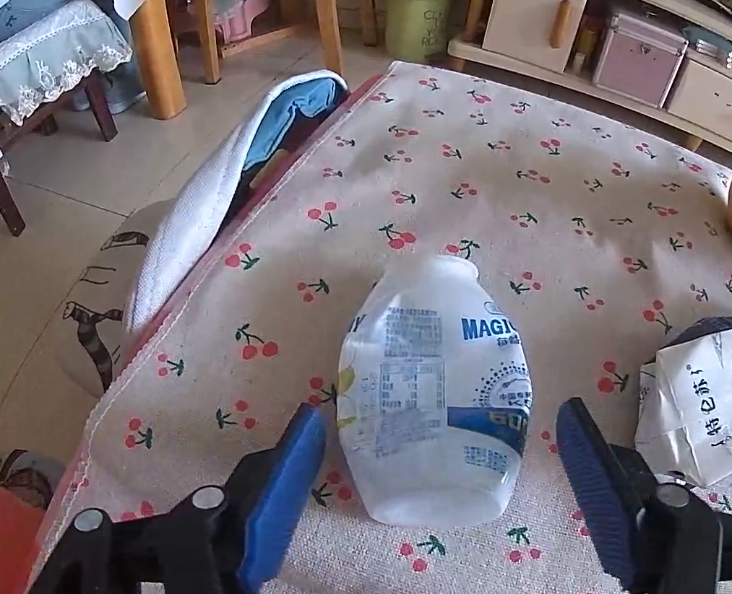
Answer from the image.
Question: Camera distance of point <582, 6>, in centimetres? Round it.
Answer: About 86 cm

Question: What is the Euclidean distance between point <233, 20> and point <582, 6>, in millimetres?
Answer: About 1115 mm

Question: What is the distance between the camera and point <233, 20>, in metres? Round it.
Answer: About 1.27 m

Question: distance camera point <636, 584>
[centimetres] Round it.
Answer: About 5 cm

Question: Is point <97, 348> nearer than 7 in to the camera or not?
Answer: No

